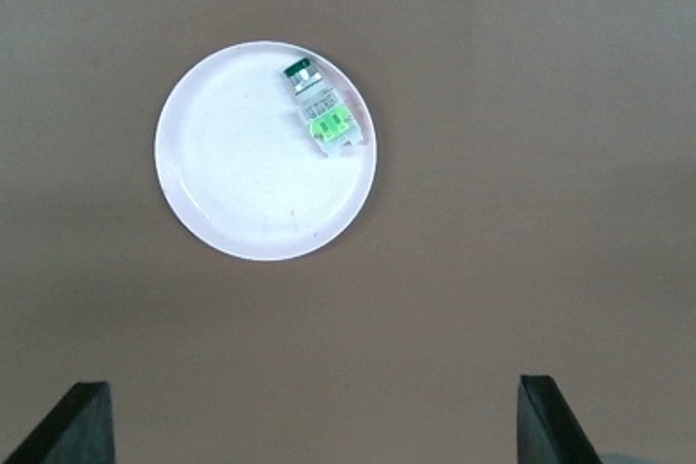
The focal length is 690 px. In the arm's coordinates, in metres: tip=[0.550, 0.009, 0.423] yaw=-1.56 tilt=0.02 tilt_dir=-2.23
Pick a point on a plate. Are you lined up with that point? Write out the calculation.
Plate: pixel (248, 183)
Where the gripper would land: (344, 156)
Gap right in the picture ≈ -0.083 m
Gap up in the picture ≈ -0.022 m
Picture right, in the arm's axes = (cos(yaw), sin(yaw)) = (cos(-1.56), sin(-1.56)) = (0.011, -1.000)
Picture up, in the arm's axes = (-sin(yaw), cos(yaw)) = (1.000, 0.011)
Move = gap right · picture right + gap up · picture up = -0.083 · (0.011, -1.000) + (-0.022) · (1.000, 0.011) = (-0.023, 0.083) m
Target = tip + move = (0.550, 0.009) + (-0.023, 0.083) = (0.527, 0.092) m
Length of the move = √((-0.023)² + 0.083²) = 0.086 m
Lined up (within 0.02 m)? 0.086 ≥ 0.02, so no
